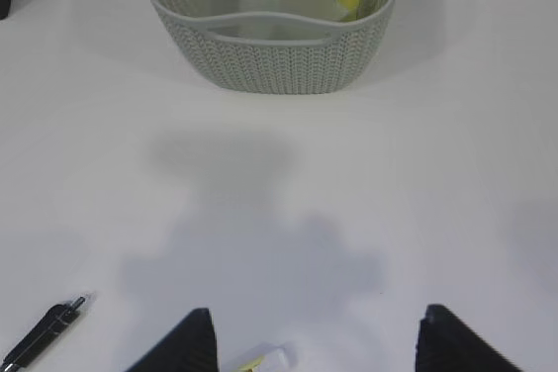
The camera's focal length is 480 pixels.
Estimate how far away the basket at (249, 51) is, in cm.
30.3
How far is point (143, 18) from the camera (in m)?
0.38
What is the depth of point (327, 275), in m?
0.32
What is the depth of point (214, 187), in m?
0.34
